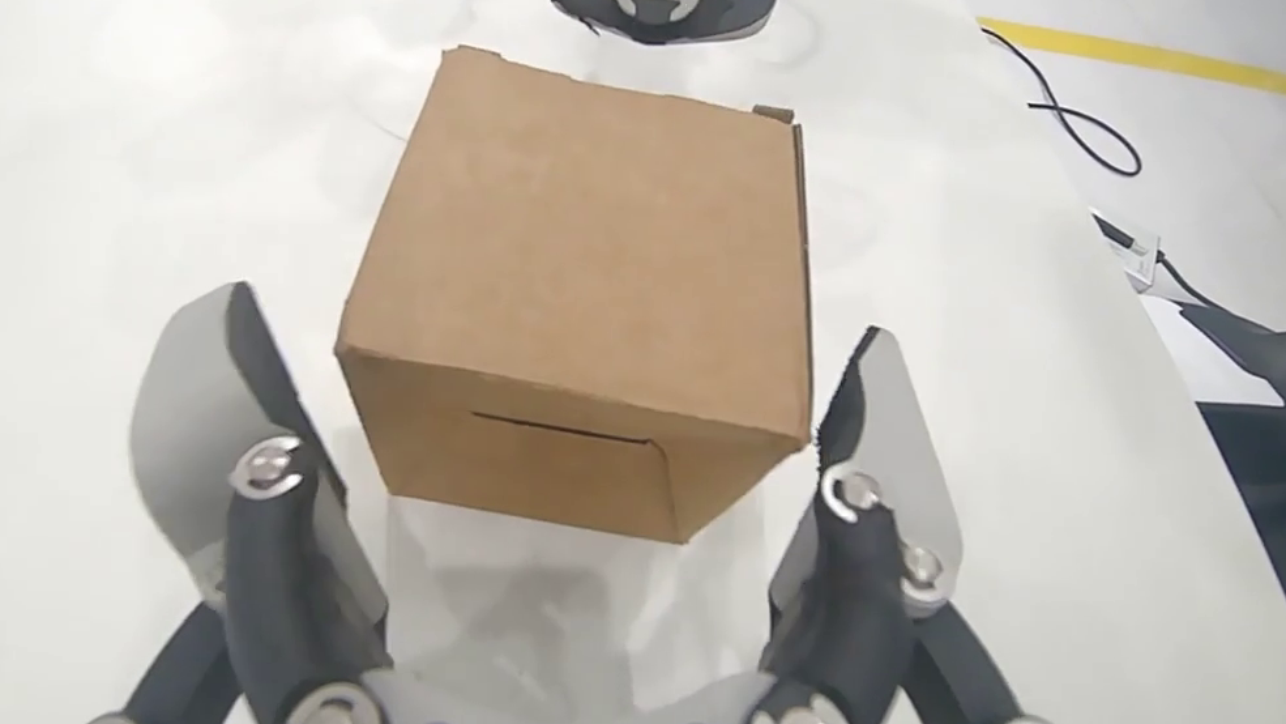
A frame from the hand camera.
From the image, the width of the carton is estimated at 7.7 centimeters.
Comparing how far the carton and the table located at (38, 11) are from the camera, the nearer is the carton.
